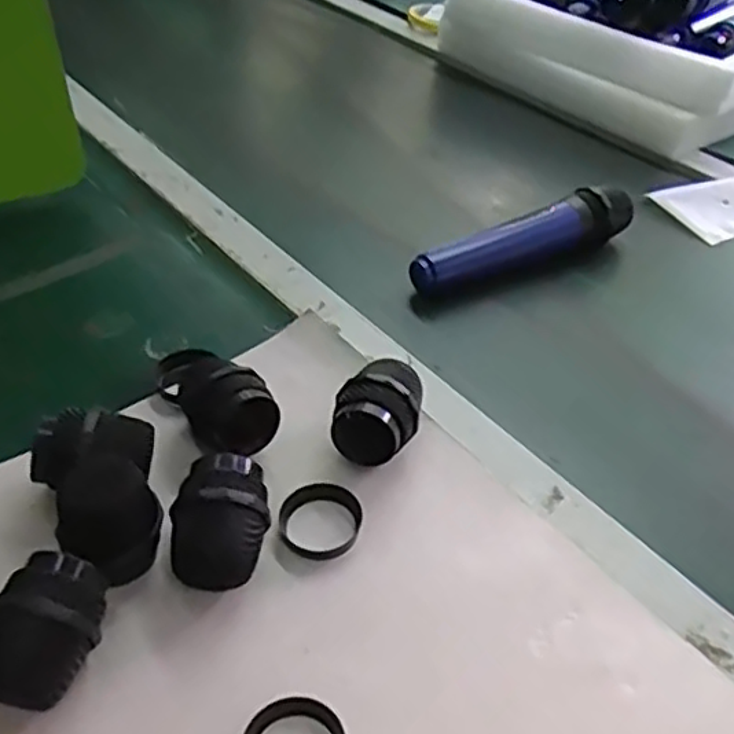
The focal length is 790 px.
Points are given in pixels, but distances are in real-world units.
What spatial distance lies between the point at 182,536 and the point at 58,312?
0.254 meters

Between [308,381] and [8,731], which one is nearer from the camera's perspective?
[8,731]

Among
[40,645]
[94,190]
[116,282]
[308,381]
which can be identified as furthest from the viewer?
[94,190]

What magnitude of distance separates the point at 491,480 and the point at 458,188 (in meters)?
0.599

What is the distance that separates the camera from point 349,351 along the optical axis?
21.90 inches

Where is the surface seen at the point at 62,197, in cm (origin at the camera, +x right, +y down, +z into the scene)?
(-26.9, -15.0, 70.3)

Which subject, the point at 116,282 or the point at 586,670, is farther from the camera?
the point at 116,282

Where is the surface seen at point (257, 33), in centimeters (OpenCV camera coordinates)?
(-17.5, -53.5, 125.7)

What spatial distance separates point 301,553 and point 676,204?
49.0 cm

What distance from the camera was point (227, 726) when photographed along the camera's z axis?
1.165ft

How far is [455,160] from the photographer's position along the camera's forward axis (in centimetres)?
99.7

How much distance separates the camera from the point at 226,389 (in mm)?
449

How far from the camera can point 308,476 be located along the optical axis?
457 mm

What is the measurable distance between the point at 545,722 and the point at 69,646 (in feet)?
0.695

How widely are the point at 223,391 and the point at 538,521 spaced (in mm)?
189

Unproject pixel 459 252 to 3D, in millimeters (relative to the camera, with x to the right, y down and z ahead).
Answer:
(70, -87, 594)

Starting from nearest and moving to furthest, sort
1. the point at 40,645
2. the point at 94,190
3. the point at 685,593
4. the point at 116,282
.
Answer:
the point at 40,645 → the point at 685,593 → the point at 116,282 → the point at 94,190

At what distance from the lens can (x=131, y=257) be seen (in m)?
0.640

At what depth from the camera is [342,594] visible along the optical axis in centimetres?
41.1

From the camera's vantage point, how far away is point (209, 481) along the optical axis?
0.401 m

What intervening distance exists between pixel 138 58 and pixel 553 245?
0.693 metres

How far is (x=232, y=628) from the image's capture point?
39.3cm

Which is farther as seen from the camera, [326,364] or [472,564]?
[326,364]
